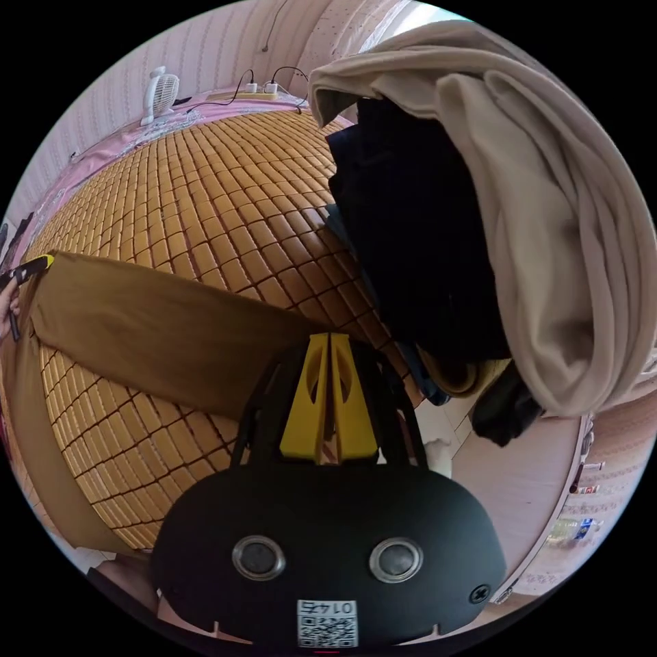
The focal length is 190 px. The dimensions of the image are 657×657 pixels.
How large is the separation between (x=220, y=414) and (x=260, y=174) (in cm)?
37.0

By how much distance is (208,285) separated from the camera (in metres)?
0.186

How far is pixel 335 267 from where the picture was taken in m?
0.234

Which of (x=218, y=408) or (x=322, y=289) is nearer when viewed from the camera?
(x=218, y=408)

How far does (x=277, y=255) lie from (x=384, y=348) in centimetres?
17.1

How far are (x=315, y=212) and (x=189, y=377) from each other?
271 mm

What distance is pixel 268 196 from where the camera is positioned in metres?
0.242

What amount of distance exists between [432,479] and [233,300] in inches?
8.14

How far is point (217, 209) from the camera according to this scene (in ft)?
0.702

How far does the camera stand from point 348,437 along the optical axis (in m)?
0.062

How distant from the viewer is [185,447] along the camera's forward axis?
14.0cm

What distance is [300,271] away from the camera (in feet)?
0.724

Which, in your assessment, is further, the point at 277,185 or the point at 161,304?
the point at 277,185

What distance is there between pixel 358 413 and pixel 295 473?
3.3 centimetres

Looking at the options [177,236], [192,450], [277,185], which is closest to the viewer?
[192,450]

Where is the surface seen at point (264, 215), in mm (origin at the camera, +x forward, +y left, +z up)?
(230, 93, 167)

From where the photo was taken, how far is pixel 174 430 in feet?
0.463

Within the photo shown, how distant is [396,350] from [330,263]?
13.6 cm

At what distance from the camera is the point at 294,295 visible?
0.690ft

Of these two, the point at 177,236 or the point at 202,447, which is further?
the point at 177,236

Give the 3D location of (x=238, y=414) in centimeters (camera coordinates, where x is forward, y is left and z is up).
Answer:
(16.1, 8.8, -7.5)

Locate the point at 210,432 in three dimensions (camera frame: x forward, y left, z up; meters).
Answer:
(0.152, 0.118, -0.095)

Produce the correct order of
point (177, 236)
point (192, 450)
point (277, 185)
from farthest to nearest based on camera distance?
1. point (277, 185)
2. point (177, 236)
3. point (192, 450)
